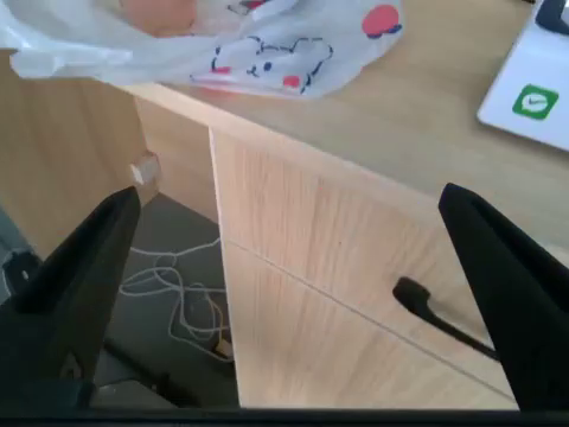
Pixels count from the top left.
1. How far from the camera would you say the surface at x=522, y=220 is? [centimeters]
The surface at x=522, y=220 sits about 20 centimeters away.
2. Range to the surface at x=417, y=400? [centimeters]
I'd say 39 centimeters.
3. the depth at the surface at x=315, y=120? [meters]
About 0.25 meters.
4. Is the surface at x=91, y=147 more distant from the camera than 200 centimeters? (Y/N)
N
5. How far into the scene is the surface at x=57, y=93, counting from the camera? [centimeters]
It's 98 centimeters away.
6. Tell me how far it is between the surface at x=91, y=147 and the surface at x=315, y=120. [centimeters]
The distance is about 111 centimeters.
